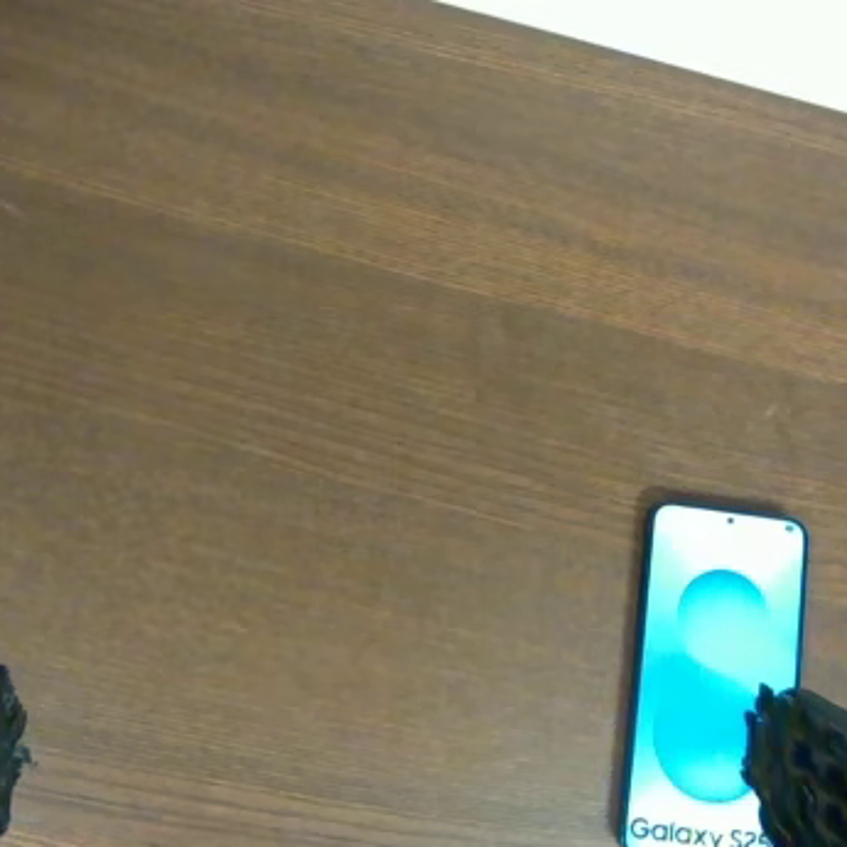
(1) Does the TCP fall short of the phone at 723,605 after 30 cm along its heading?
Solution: no
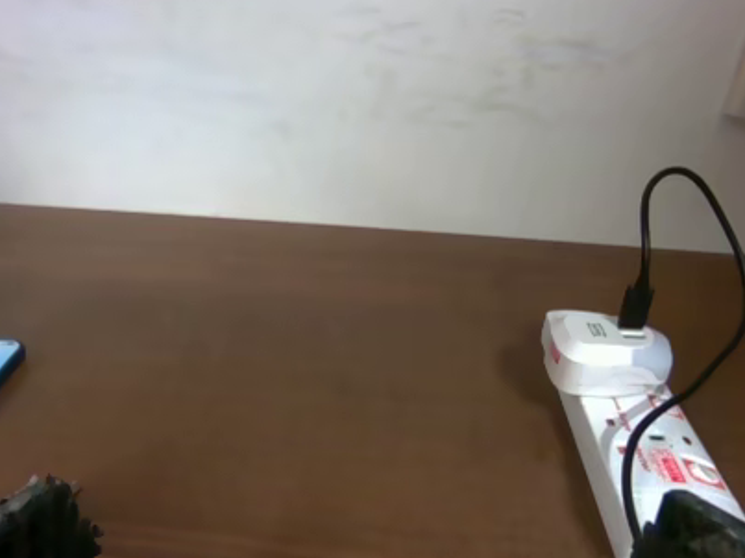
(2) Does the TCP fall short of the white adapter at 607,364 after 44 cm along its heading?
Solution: no
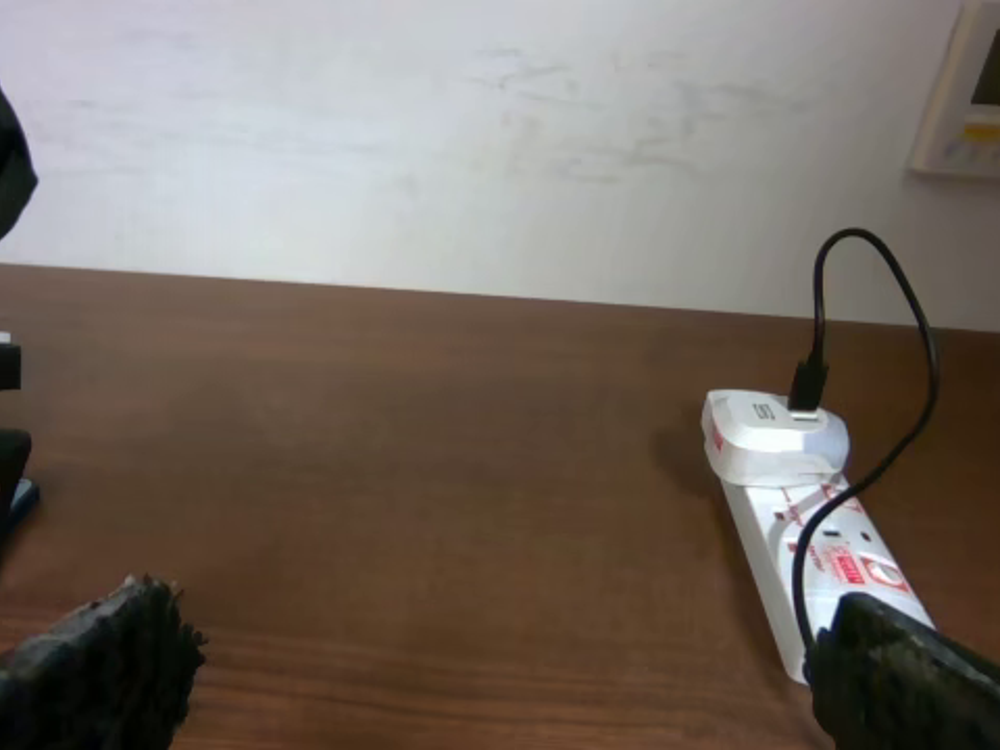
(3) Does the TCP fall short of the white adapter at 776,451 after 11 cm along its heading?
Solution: yes
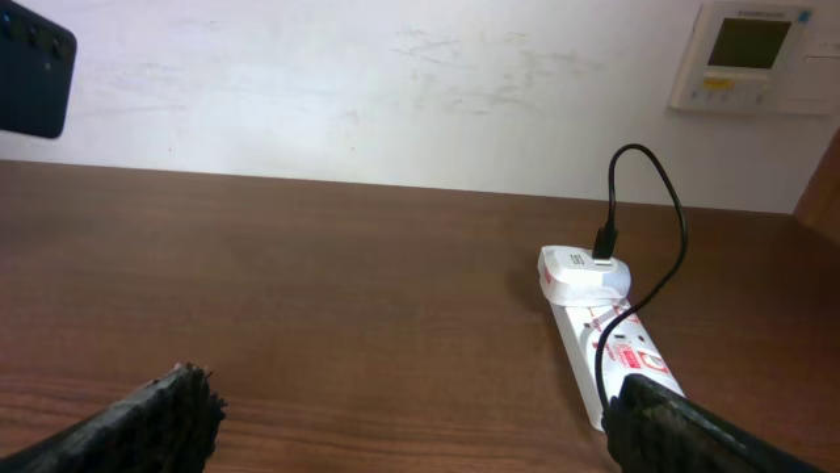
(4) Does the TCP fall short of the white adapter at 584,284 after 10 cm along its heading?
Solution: yes
